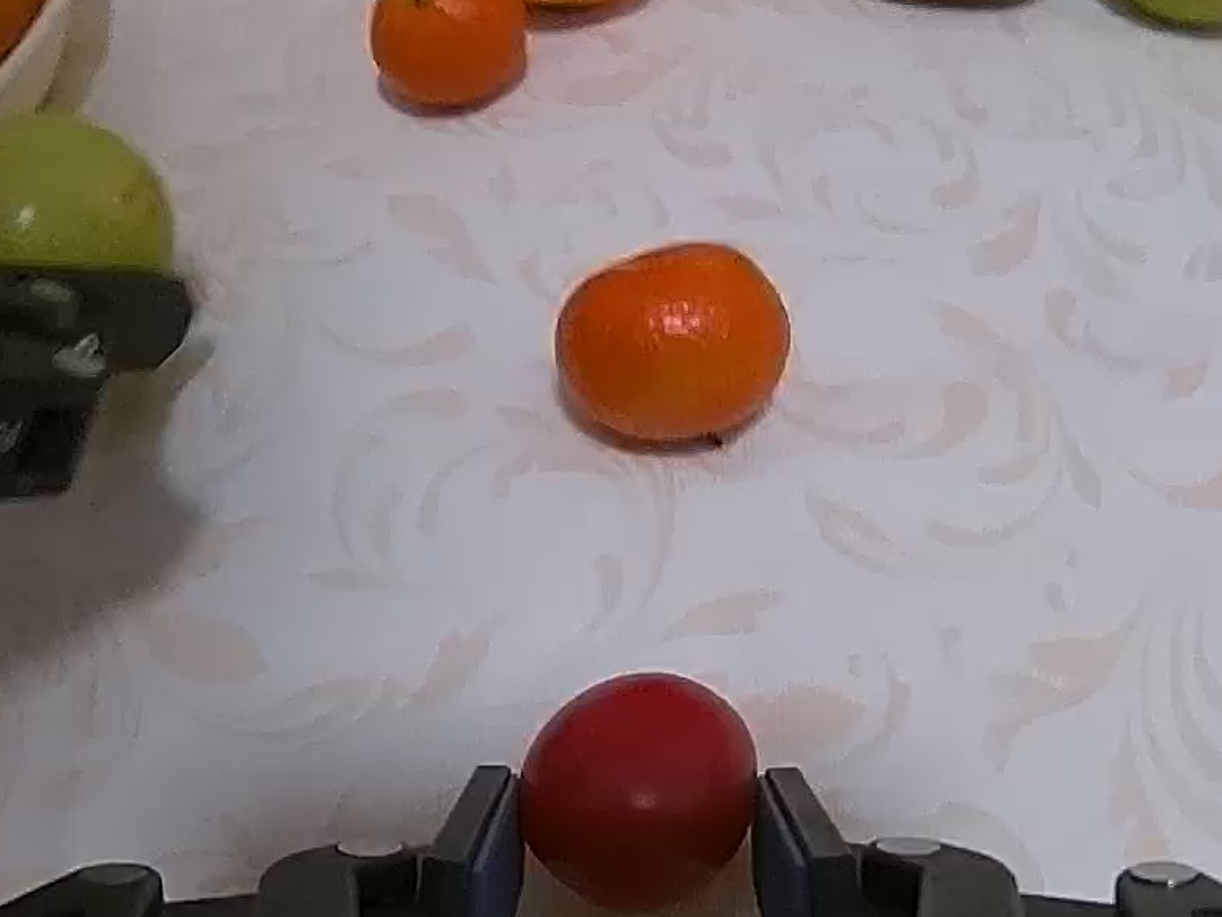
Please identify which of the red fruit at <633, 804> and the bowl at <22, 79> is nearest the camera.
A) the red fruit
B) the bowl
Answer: A
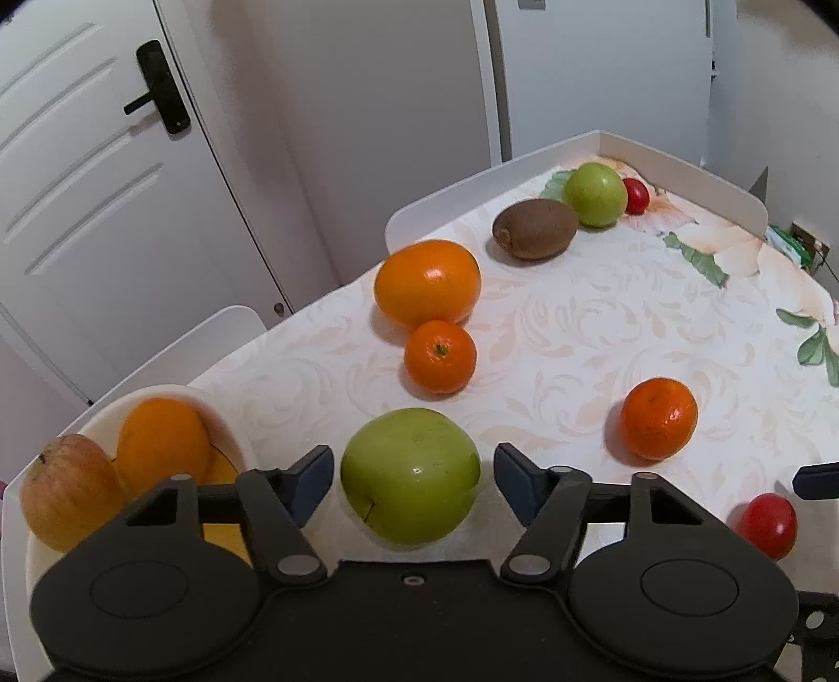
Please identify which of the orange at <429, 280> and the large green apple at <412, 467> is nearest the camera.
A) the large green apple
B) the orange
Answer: A
